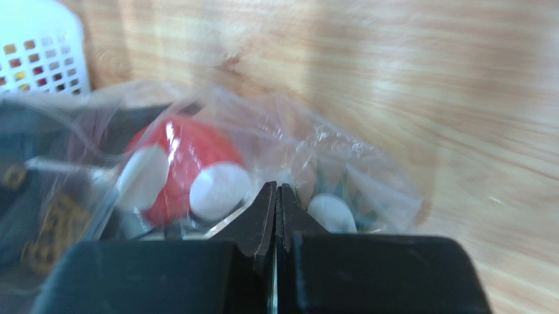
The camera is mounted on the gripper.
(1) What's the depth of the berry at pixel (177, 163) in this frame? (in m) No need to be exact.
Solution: ~0.16 meters
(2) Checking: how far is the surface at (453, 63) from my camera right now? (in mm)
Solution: ~109 millimeters
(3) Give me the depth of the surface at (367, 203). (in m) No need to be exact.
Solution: ~0.15 meters
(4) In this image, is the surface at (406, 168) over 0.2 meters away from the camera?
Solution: nope
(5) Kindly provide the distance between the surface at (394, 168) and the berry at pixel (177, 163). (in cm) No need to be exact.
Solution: ~11 centimeters
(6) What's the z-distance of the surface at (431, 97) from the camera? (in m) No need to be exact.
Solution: ~0.12 meters
